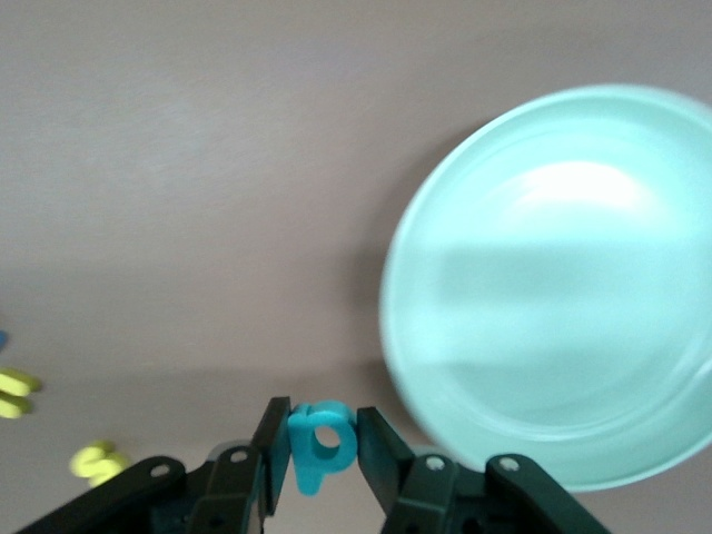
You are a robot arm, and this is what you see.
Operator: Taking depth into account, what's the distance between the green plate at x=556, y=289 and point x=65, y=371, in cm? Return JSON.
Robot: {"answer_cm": 27.2}
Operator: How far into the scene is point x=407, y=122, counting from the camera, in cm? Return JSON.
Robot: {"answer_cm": 21.8}
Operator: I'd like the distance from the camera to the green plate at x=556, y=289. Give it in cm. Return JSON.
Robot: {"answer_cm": 22.6}
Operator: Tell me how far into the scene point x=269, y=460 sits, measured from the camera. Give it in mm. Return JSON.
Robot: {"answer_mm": 123}
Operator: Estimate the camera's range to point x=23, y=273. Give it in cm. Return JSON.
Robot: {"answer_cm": 22.9}
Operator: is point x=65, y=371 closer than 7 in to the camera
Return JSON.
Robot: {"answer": false}
